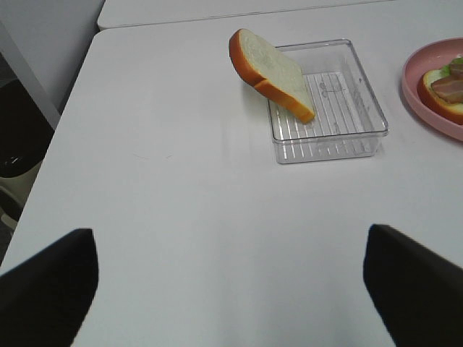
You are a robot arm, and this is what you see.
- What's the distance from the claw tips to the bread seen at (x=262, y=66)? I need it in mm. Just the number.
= 353
